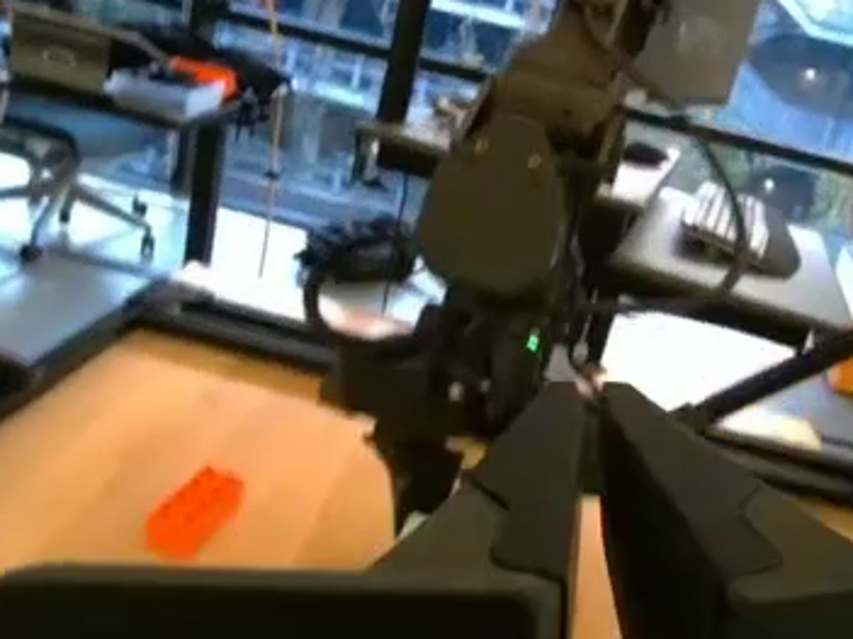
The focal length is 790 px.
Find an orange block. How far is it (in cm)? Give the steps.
Location: (200, 506)
Edges: (156, 551), (231, 475)
Span in the image = sqrt((231 - 156)^2 + (551 - 475)^2) = 107 px
Physical span: about 6.7 cm
Depth = focal length * physical span / span in the image = 790 * 6.7 / 107 = 49.5 cm
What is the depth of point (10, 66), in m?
1.866
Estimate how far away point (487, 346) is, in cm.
37.3
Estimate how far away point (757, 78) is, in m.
3.285
